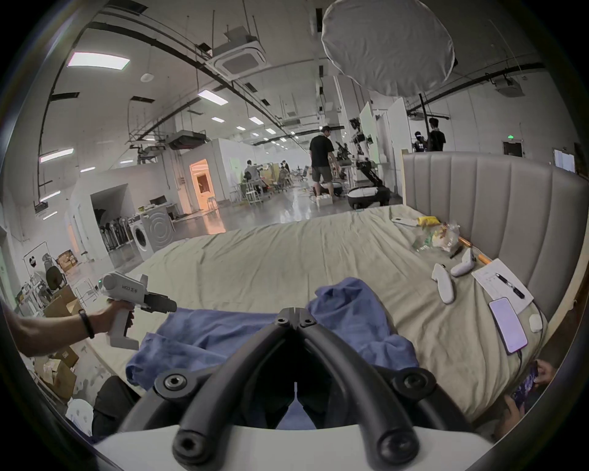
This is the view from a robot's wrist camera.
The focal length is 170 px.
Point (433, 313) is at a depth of 0.29 m.
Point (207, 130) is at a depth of 6.26 m.
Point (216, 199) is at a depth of 6.79 m.
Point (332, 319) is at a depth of 0.35 m.
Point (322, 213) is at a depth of 3.08 m.
